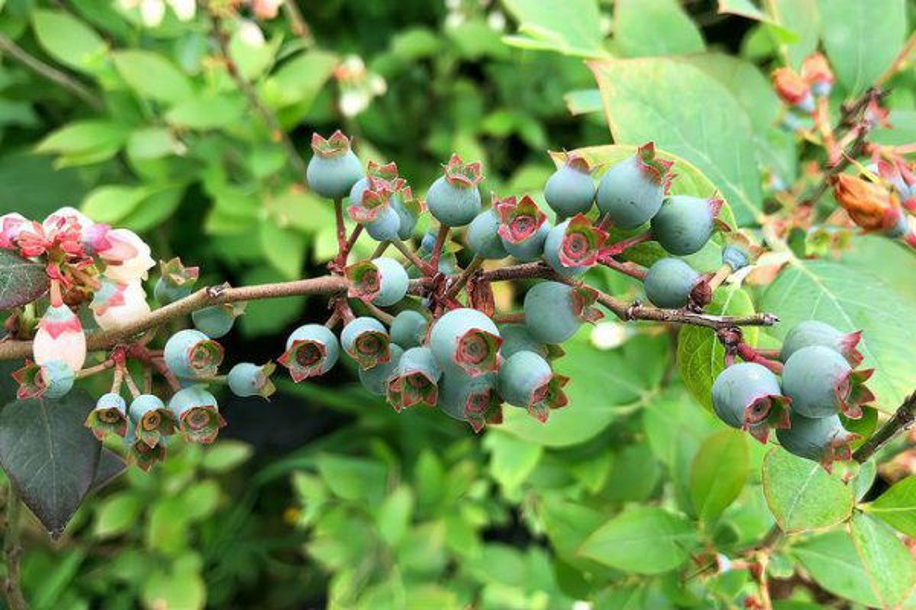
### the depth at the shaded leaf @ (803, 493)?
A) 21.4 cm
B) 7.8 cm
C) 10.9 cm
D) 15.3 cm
A

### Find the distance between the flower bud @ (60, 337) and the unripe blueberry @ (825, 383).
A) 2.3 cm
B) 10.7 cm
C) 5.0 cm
B

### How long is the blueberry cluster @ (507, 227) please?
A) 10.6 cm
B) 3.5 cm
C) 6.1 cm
C

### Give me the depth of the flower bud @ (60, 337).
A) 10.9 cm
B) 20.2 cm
B

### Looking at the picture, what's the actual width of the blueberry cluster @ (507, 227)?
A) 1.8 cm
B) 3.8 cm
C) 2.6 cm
B

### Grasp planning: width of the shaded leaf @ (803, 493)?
1.5 cm

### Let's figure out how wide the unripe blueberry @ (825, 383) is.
0.9 cm

